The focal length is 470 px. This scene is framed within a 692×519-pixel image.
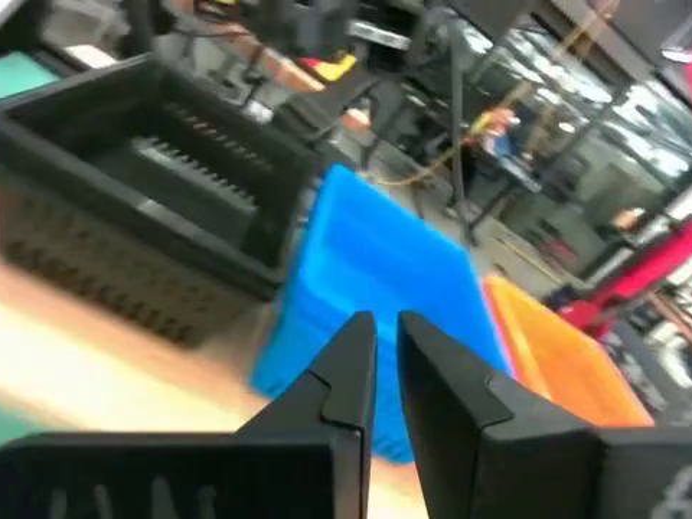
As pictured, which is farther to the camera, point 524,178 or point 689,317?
point 524,178

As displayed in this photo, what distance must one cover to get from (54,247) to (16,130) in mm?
44

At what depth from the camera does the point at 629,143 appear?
3980 millimetres

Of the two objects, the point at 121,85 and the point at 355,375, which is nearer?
the point at 355,375

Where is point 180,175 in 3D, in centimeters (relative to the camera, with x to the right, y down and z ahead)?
(-10.3, -5.3, 29.6)

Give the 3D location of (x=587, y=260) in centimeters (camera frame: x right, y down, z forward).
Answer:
(225.5, 0.6, 434.4)

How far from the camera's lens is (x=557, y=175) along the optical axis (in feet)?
13.800

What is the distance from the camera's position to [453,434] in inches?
2.62

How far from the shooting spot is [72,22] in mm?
637

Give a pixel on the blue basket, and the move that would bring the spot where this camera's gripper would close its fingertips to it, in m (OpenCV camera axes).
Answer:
(369, 289), offset (0.004, 0.001, 0.206)

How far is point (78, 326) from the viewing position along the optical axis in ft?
0.600

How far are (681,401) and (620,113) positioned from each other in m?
2.381

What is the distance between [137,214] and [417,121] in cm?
421.6

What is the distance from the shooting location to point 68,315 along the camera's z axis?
0.184 metres

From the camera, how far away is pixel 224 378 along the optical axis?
0.679 ft

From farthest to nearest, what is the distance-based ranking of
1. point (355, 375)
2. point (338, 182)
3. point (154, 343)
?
point (338, 182), point (154, 343), point (355, 375)

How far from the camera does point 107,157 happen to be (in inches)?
10.40

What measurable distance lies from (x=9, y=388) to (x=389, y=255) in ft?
0.728
